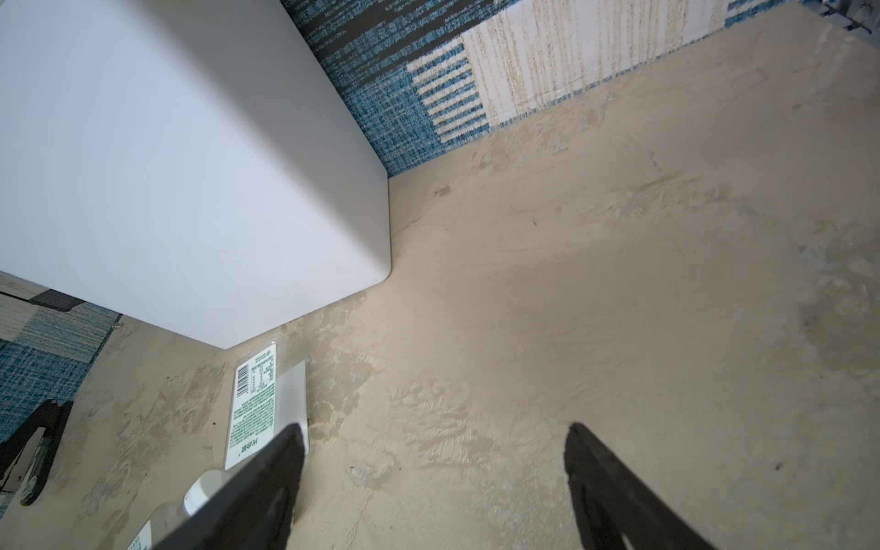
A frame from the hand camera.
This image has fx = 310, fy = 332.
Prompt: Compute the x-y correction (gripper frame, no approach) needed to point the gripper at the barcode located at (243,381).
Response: left by 18.6 centimeters and down by 14.0 centimeters

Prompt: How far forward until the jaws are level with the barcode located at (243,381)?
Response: 16.7 centimeters

